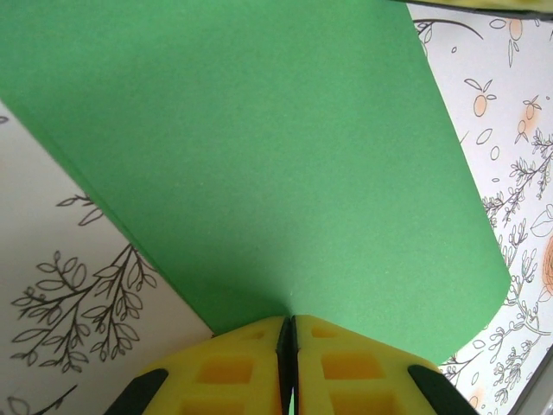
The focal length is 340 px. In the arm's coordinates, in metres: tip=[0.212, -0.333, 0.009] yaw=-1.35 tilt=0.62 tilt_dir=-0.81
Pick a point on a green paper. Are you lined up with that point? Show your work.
Green paper: at (268, 143)
Spot straight below the gripper: (285, 331)
Offset right in the image ≈ -0.005 m
Offset up in the image ≈ 0.051 m
Image right, in the arm's axes = (cos(yaw), sin(yaw)) = (cos(-1.35), sin(-1.35)) = (0.219, -0.976)
Image up, in the arm's axes = (-sin(yaw), cos(yaw)) = (0.976, 0.219)
Move = offset right * image right + offset up * image up = -0.005 * (0.219, -0.976) + 0.051 * (0.976, 0.219) = (0.049, 0.016) m
Goal = tip + move = (0.212, -0.333) + (0.049, 0.016) = (0.261, -0.317) m
Distance to move = sqrt(0.049^2 + 0.016^2) = 0.052 m
Lined up (within 0.02 m)? 0.052 >= 0.02, so no
